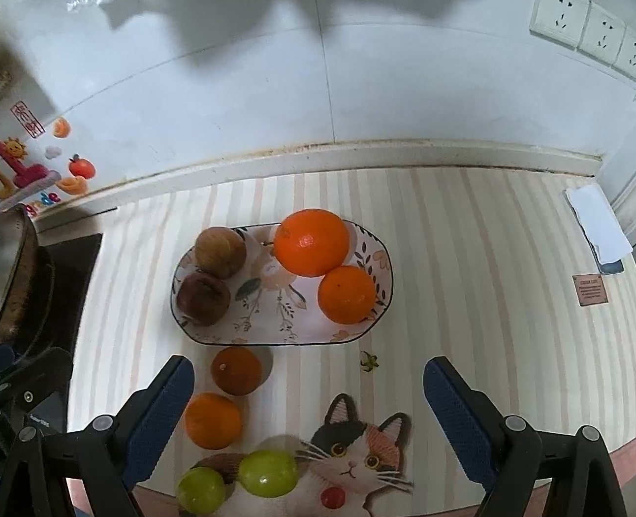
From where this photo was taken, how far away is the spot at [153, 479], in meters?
0.267 m
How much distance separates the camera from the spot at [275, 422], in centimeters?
30.0 cm
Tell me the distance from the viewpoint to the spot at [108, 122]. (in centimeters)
34.4 cm
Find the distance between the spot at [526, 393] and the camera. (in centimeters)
27.6 cm
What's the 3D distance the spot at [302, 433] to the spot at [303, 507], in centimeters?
9.1 cm
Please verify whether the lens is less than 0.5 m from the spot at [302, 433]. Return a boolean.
true
